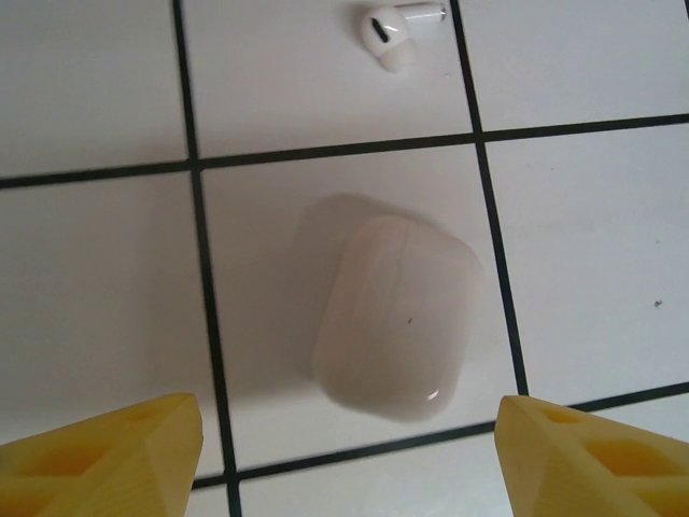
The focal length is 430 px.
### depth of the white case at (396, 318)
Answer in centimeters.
12.7

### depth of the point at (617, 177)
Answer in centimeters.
15.8

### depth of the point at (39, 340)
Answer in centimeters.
12.8

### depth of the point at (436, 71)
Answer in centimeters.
15.4

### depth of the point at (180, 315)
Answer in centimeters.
13.4

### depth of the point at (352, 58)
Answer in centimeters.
15.0

